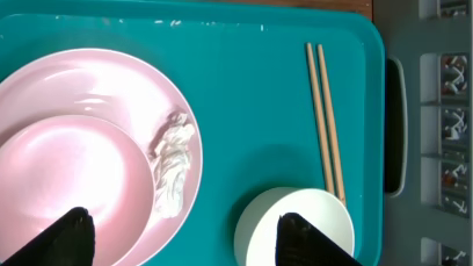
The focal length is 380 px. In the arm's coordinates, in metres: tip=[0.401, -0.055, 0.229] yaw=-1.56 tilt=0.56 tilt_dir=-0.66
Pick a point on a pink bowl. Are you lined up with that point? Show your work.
Pink bowl: at (71, 163)
Spot straight below the gripper: (83, 128)
Offset right in the image ~ -0.009 m
Offset up in the image ~ -0.028 m
Image right, in the arm's axes = (cos(yaw), sin(yaw)) = (cos(-1.56), sin(-1.56)) = (0.011, -1.000)
Image up, in the arm's axes = (-sin(yaw), cos(yaw)) = (1.000, 0.011)
Move = offset right * image right + offset up * image up = -0.009 * (0.011, -1.000) + (-0.028) * (1.000, 0.011) = (-0.028, 0.009) m
New position = tip + move = (0.401, -0.055) + (-0.028, 0.009) = (0.373, -0.046) m
Distance to move = sqrt((-0.028)**2 + 0.009**2) = 0.029 m
Lined up (within 0.02 m)? 0.029 >= 0.02, so no
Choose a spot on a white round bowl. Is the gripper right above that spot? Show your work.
White round bowl: at (310, 202)
Spot straight below the gripper: (83, 128)
Offset right in the image ~ 0.196 m
Offset up in the image ~ -0.069 m
Image right, in the arm's axes = (cos(yaw), sin(yaw)) = (cos(-1.56), sin(-1.56)) = (0.011, -1.000)
Image up, in the arm's axes = (-sin(yaw), cos(yaw)) = (1.000, 0.011)
Move = offset right * image right + offset up * image up = 0.196 * (0.011, -1.000) + (-0.069) * (1.000, 0.011) = (-0.067, -0.197) m
New position = tip + move = (0.401, -0.055) + (-0.067, -0.197) = (0.334, -0.252) m
Distance to move = sqrt((-0.067)**2 + (-0.197)**2) = 0.208 m
Lined up (within 0.02 m)? 0.208 >= 0.02, so no
